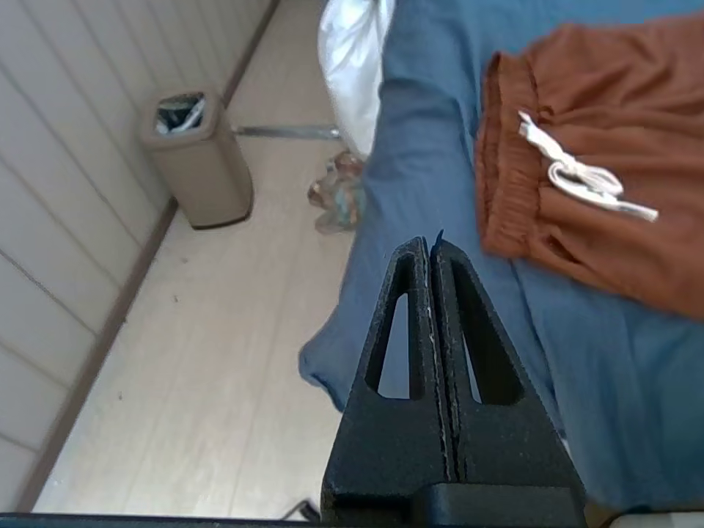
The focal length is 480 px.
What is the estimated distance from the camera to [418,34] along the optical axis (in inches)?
23.97

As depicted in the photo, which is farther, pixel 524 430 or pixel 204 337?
pixel 204 337

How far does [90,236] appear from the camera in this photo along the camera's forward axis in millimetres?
1066

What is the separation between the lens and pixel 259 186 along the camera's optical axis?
1.38m

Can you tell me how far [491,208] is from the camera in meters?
0.39

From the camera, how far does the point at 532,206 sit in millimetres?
373

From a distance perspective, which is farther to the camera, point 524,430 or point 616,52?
point 616,52

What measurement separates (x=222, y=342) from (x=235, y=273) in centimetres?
18.9

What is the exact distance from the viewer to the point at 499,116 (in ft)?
1.45

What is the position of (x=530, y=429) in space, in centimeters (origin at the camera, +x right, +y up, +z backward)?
(2.9, -2.7, -7.5)

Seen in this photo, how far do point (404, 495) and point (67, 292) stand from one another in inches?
43.92

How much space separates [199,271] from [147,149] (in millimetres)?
310

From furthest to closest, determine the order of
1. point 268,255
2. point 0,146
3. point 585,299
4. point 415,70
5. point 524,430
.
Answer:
1. point 268,255
2. point 0,146
3. point 415,70
4. point 585,299
5. point 524,430

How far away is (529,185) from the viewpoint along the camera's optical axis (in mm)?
382

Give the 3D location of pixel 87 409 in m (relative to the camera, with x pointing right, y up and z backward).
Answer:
(-0.554, -0.306, -1.034)

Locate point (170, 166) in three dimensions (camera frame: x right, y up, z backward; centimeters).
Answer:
(-41.8, 22.5, -113.5)

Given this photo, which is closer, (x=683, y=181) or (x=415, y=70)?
(x=683, y=181)

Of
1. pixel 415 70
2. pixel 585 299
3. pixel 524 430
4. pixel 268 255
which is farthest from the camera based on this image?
pixel 268 255

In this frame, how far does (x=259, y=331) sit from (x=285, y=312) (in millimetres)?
73

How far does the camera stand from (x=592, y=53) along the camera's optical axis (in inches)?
18.30

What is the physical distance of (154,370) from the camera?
1.07 m

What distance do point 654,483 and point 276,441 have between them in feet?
2.28

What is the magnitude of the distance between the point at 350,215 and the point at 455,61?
714 millimetres
